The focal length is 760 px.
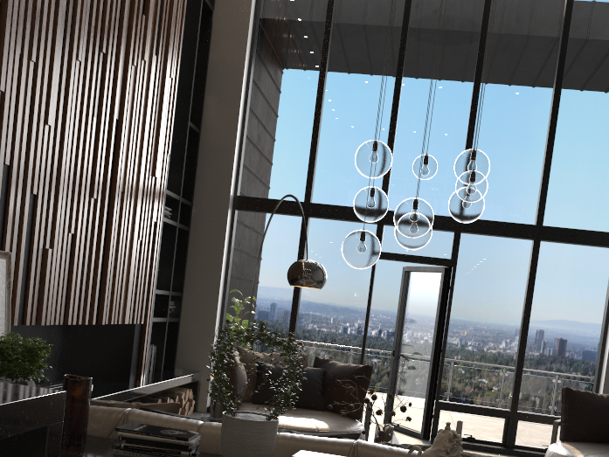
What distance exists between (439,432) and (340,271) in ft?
20.0

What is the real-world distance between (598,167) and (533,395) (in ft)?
8.44

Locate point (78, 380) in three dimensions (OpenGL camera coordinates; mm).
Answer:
(-866, -577, -2864)

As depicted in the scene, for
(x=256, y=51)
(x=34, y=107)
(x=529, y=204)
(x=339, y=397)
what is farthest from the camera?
(x=256, y=51)

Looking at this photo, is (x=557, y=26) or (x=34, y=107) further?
(x=557, y=26)

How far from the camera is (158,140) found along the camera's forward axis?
7.07 m

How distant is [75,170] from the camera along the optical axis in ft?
18.1

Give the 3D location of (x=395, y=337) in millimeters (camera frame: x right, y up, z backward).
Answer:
(1108, -1323, -9238)

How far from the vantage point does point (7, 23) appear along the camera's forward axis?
4.50 metres

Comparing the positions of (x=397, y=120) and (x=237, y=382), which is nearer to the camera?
(x=237, y=382)

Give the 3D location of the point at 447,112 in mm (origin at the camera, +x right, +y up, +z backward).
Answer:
(1592, 1265, -8847)

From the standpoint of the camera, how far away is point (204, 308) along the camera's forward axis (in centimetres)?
871

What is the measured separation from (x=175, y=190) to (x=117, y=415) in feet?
17.8

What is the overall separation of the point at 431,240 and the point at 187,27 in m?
3.49

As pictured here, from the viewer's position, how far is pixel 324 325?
876 cm

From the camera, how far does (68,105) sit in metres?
5.31

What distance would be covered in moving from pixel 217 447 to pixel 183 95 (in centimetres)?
602

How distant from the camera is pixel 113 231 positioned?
6.16 metres

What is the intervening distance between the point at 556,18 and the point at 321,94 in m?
2.65

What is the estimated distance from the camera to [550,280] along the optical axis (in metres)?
8.47

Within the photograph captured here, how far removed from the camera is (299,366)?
281 cm

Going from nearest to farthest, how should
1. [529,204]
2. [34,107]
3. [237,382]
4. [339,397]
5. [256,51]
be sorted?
[34,107] → [237,382] → [339,397] → [529,204] → [256,51]

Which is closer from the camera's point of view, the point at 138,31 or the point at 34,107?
the point at 34,107
